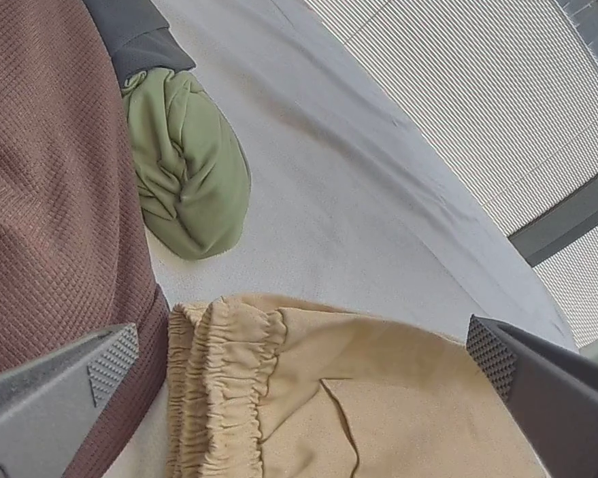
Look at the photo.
Need depth of pixel column 525, row 73 from the camera.
0.973 meters
How far from the camera would you say pixel column 492, row 132 is?
1.129 meters
Checking: how far is pixel column 222, row 171 from my camera right now?
0.207 meters
how far away is pixel column 492, row 132 from pixel column 52, row 151
1.327 meters
How far does the camera sit from pixel column 52, row 151?
0.126 meters
Could you estimate how far pixel column 582, row 162 is from the camera?
1.119 meters
Need the closer of pixel column 126, row 247 and pixel column 512, row 111 to the camera.
pixel column 126, row 247
